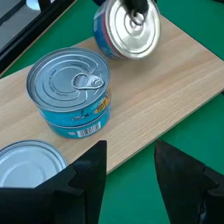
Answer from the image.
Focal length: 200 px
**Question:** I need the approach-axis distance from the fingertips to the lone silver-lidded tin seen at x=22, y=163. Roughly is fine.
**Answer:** Approx. 7 centimetres

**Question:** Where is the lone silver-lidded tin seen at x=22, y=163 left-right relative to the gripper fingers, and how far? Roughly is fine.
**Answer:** Left 10 centimetres

